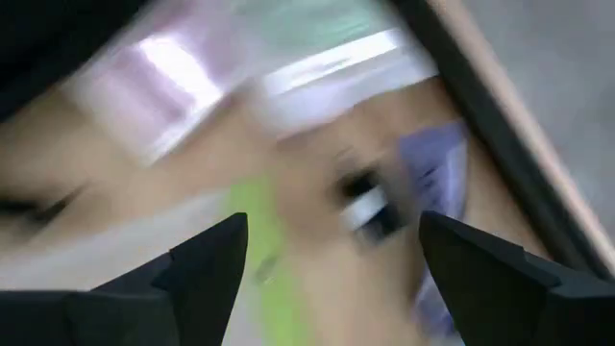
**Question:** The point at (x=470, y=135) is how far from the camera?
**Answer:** 20.5 centimeters

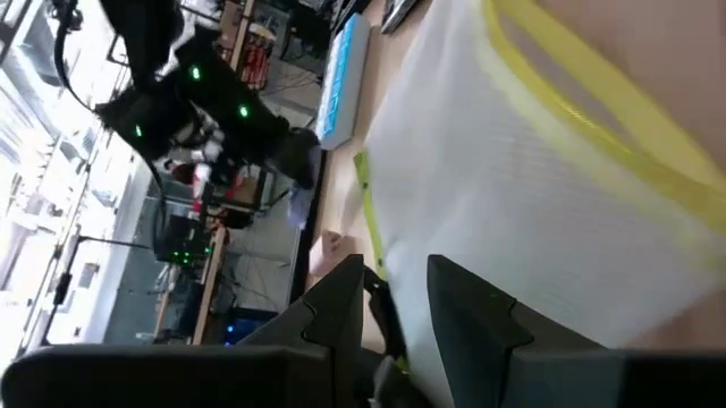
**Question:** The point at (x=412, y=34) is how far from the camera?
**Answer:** 42.0 centimeters

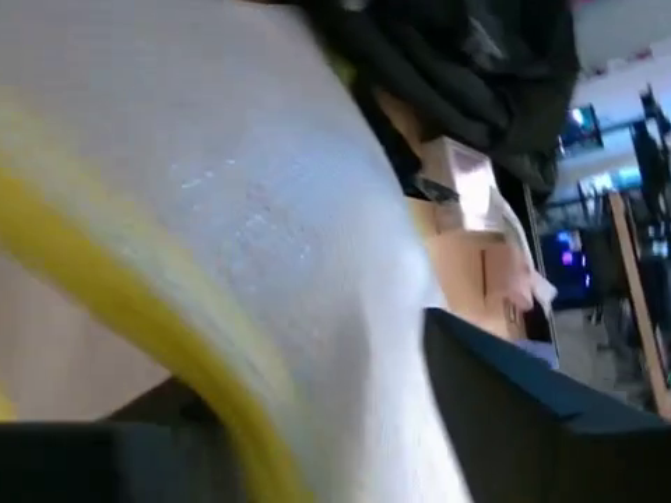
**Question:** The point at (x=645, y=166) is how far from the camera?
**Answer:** 324.6 centimeters

